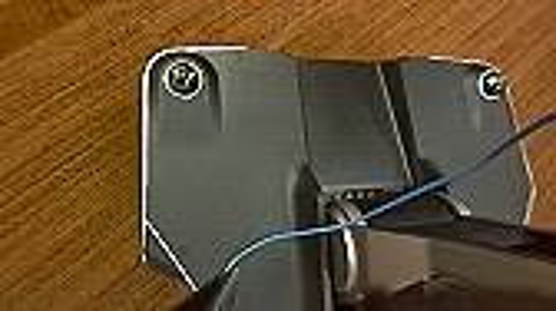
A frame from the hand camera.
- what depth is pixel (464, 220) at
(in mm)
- 351 mm
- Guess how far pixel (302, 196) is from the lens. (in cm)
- 41.8 cm
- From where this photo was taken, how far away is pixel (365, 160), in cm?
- 49.6 cm
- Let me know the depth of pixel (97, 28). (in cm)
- 66.8 cm
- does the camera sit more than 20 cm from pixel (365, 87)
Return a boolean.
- true
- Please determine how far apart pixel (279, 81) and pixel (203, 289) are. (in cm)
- 38.8 cm
